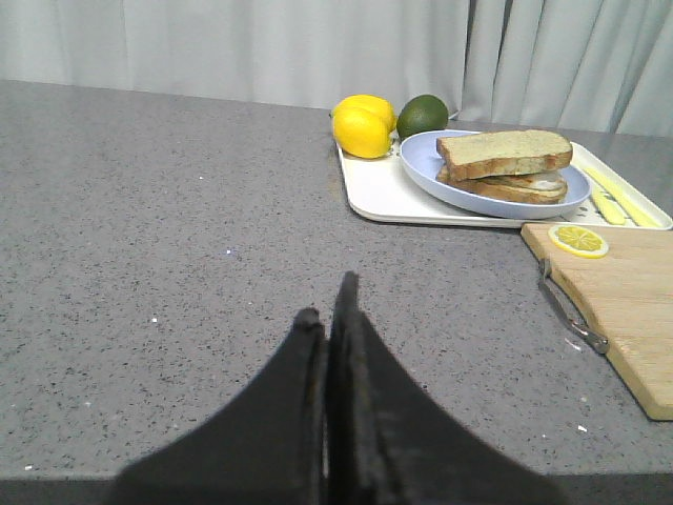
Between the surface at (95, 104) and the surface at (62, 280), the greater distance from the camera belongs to the surface at (95, 104).
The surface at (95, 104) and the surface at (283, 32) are 29 centimetres apart.
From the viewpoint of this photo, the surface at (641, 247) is 53 centimetres away.
